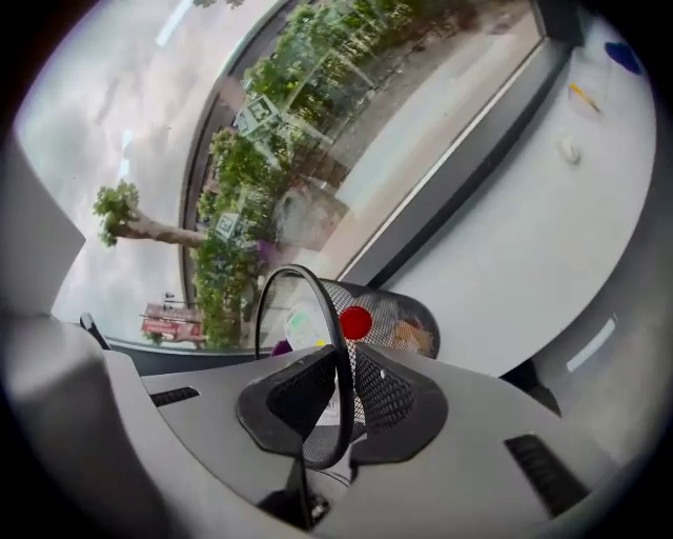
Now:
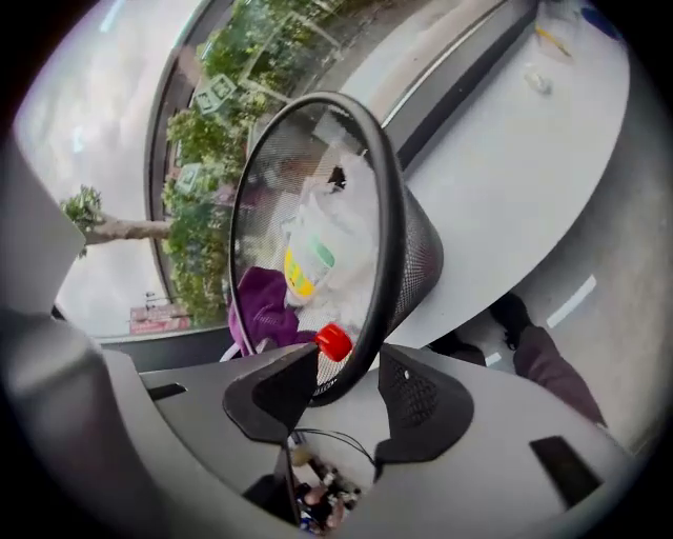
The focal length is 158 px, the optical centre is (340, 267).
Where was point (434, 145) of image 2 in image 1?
[454, 224]
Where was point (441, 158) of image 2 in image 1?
[458, 239]
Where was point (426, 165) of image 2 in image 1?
[443, 245]
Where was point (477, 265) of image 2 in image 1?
[477, 351]
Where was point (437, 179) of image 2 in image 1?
[453, 261]
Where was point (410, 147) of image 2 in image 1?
[430, 227]
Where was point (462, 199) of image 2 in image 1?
[473, 285]
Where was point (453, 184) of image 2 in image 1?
[467, 269]
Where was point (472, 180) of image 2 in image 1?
[486, 267]
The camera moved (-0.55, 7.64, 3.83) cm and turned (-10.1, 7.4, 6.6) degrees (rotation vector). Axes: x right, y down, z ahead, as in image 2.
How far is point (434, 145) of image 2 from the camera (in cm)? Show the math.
Same point in image 1: (454, 224)
Lens distortion: too large to triangulate
Depth ~ 22.8 cm
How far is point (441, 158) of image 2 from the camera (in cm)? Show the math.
Same point in image 1: (458, 239)
Lens distortion: too large to triangulate
Depth ~ 22.5 cm
